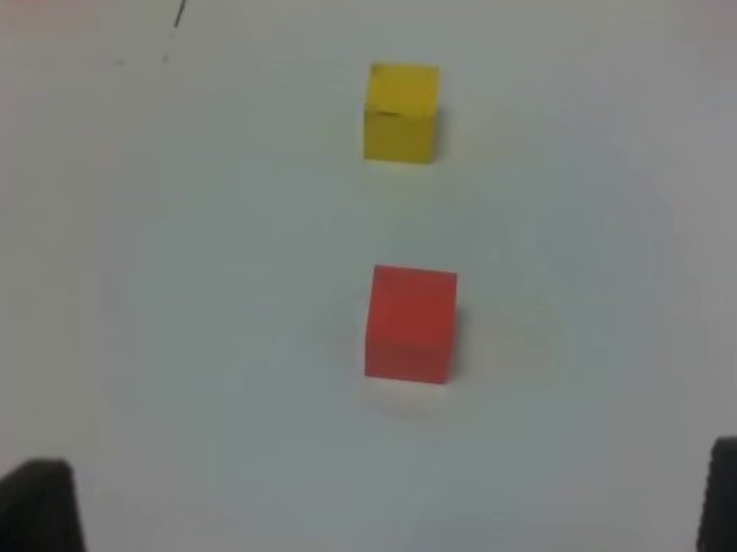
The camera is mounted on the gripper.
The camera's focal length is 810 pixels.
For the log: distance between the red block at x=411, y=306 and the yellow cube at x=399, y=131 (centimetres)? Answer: approximately 13.0 centimetres
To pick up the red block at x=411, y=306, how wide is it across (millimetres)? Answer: approximately 40 millimetres
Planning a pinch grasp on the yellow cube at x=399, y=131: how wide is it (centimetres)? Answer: approximately 3.8 centimetres
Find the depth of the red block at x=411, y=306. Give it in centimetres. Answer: approximately 37.6 centimetres
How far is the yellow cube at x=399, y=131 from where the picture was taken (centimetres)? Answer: approximately 46.2 centimetres
